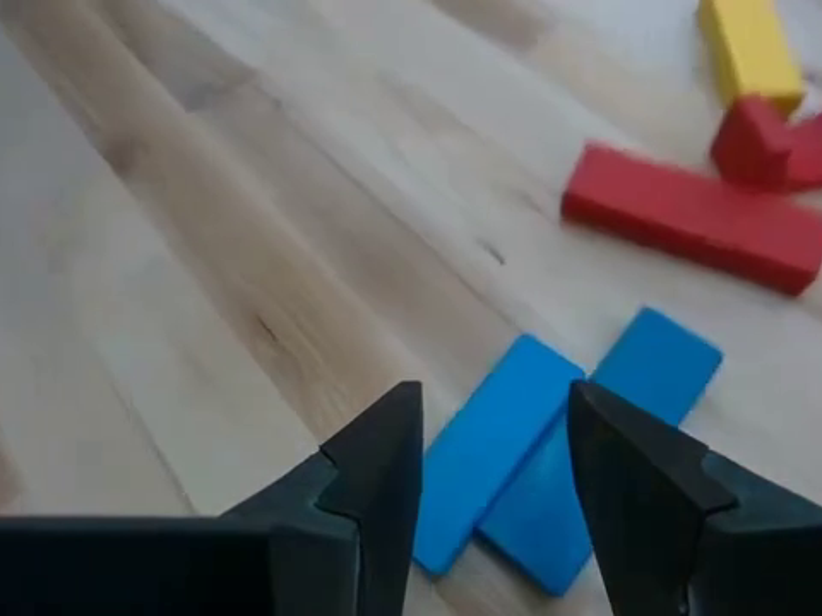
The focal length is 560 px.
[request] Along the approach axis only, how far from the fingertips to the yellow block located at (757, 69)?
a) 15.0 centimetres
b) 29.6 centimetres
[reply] a)
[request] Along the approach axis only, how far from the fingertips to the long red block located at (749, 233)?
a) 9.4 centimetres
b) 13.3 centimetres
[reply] a)
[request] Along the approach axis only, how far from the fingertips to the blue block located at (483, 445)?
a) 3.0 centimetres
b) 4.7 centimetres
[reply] b)
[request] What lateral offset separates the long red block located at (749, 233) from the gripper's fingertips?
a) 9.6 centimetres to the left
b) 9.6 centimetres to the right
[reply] b)
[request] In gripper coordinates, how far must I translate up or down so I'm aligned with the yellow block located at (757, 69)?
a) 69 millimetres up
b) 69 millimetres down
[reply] a)
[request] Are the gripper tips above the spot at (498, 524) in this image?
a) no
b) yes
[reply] b)
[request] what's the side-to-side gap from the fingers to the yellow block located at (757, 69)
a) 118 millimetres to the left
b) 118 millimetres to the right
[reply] b)
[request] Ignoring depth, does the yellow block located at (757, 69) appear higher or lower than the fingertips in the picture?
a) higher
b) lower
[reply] a)
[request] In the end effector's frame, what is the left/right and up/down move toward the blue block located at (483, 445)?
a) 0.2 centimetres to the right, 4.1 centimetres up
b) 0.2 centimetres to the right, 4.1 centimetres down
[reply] b)
